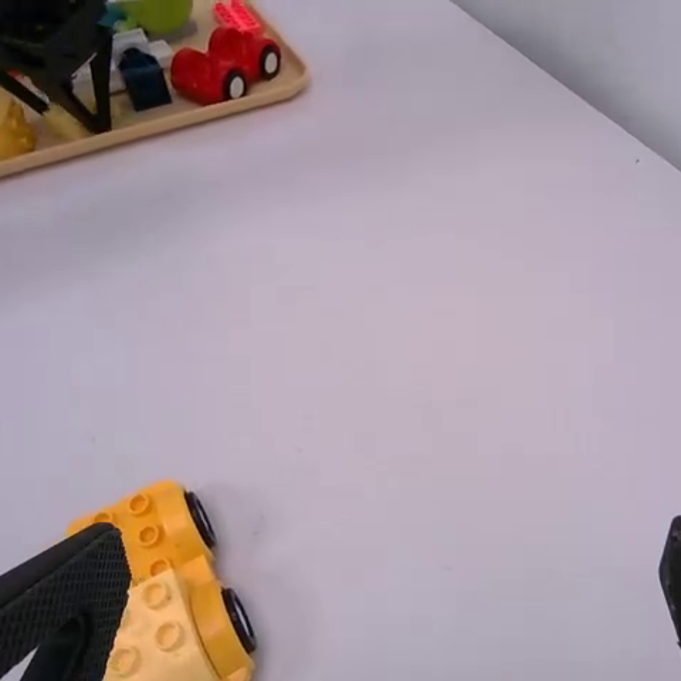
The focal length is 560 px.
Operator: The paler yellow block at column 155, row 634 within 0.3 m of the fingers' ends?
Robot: yes
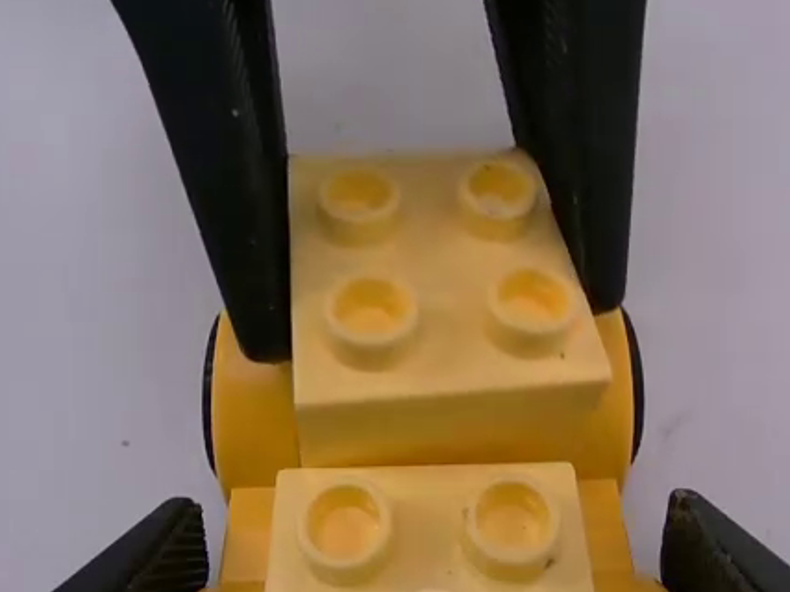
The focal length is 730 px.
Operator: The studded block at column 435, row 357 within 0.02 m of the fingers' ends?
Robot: no
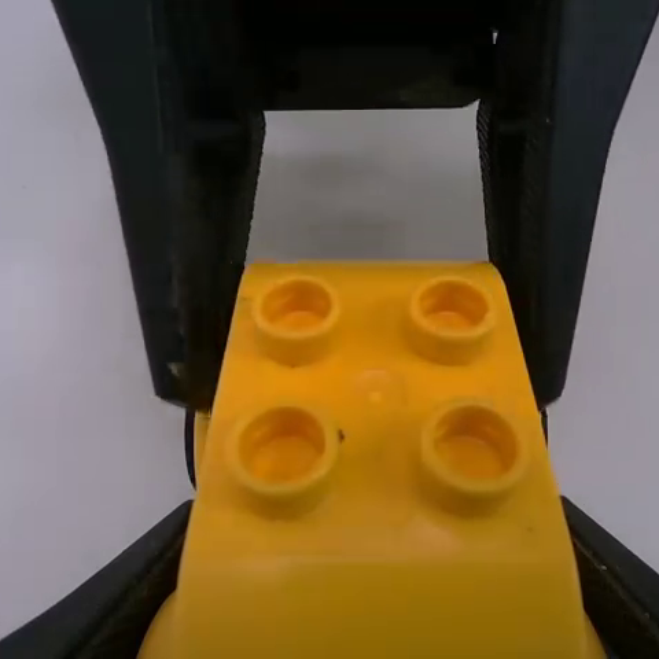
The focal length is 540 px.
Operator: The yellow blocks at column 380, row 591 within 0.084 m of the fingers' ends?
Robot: yes
